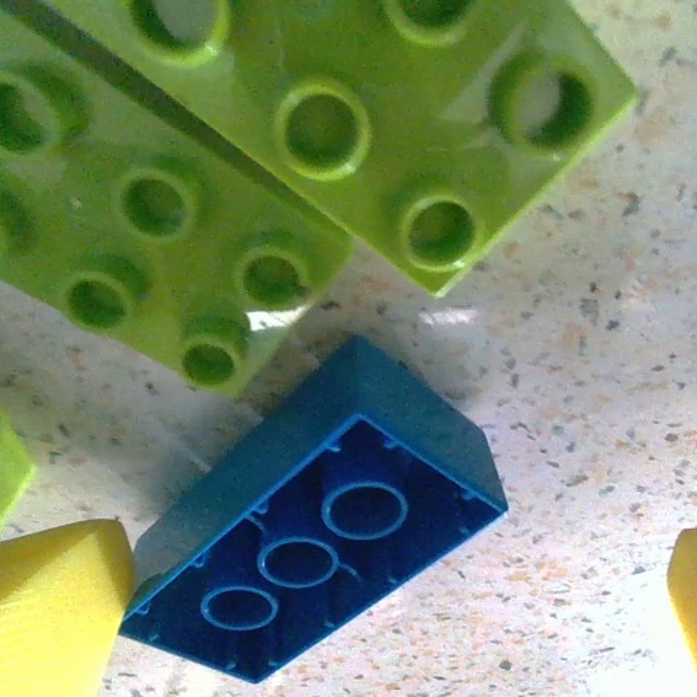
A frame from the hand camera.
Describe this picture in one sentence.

A blue toy brick lies with its hollow underside showing on a pale speckled surface, near green studded pieces and the yellow tips of a gripper.

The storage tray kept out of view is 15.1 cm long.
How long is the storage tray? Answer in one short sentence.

The storage tray is 15.1 cm long.

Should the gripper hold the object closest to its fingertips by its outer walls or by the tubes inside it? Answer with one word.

Walls

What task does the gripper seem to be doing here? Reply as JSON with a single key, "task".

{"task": "picking up a blue toy brick"}

